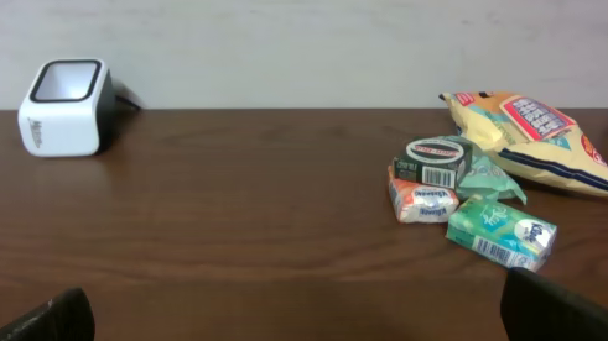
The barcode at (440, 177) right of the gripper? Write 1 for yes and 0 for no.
1
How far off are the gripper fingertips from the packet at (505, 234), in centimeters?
29.5 centimeters.
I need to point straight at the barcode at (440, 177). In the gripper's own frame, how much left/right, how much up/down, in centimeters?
14.6 centimeters right, 9.6 centimeters down.
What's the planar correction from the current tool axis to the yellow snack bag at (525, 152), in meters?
0.231 meters right, 0.076 meters down.
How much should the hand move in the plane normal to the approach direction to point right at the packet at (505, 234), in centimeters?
17.9 centimeters right, 11.4 centimeters down.
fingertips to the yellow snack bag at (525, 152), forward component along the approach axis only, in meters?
0.290 meters.
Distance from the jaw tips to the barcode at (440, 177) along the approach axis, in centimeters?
27.6 centimeters.
